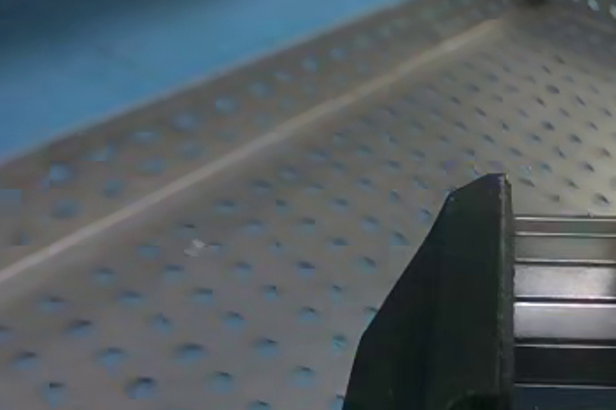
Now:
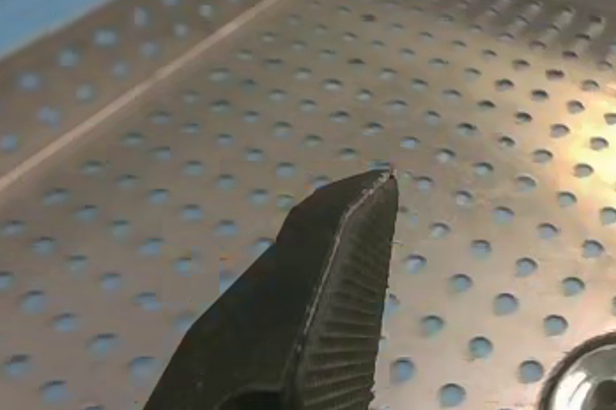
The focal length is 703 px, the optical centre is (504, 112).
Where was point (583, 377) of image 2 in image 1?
out of view
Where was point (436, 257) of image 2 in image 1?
out of view
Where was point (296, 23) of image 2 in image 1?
[501, 53]
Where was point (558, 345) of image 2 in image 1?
out of view
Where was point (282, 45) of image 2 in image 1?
[493, 66]
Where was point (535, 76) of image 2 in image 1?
out of view
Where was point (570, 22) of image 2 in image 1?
out of view
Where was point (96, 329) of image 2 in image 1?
[390, 234]
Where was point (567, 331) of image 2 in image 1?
out of view
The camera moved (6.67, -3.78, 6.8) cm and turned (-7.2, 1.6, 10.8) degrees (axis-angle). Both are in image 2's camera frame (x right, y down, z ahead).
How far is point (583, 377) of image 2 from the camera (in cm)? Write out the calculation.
Same point in image 1: out of view, so can't triangulate
Depth by eye ≈ 15.3 cm
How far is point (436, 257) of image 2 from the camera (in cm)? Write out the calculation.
Same point in image 1: out of view, so can't triangulate
Depth by eye ≈ 20.4 cm
